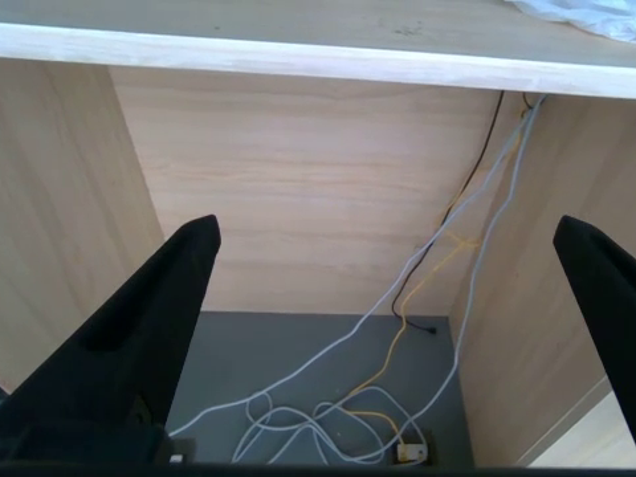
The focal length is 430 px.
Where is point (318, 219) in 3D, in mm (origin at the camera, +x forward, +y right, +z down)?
(988, 6, -39)

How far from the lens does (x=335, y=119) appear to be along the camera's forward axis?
2.691 feet

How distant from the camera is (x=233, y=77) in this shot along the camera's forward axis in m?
0.777

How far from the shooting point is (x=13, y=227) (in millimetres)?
585

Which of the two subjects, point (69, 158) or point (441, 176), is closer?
point (69, 158)

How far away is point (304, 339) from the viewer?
117.9 cm

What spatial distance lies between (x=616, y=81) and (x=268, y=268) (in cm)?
92.7

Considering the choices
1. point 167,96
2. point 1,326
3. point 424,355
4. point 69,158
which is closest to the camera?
point 1,326

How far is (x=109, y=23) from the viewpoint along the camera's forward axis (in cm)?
25.7

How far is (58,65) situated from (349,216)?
0.567 metres

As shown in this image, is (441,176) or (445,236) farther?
(445,236)

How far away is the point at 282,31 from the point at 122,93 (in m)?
0.643

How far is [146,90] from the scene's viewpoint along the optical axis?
0.800m

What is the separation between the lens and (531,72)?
24.3 centimetres

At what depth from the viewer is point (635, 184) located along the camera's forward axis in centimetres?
51.6

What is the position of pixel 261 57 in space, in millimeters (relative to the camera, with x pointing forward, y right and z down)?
(250, -30, -98)

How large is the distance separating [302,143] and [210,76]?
0.643 ft

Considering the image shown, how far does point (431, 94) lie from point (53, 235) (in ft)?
2.073

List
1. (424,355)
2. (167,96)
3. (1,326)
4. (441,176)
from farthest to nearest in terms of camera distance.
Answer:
(424,355), (441,176), (167,96), (1,326)

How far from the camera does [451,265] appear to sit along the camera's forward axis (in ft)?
3.505

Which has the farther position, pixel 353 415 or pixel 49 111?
pixel 353 415

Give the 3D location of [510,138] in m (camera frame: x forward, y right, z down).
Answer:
(0.791, 0.354, -0.182)

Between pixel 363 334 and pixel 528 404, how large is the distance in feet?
1.619
